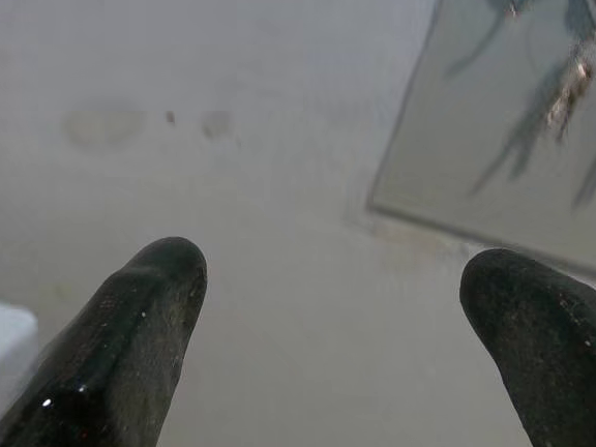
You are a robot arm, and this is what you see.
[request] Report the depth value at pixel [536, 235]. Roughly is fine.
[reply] 35 cm.
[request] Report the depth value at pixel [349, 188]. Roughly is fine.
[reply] 36 cm.
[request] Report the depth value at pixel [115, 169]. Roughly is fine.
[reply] 39 cm.
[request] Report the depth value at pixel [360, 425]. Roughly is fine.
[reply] 45 cm.
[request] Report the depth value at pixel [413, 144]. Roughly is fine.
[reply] 34 cm.
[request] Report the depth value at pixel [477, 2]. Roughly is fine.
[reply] 30 cm.
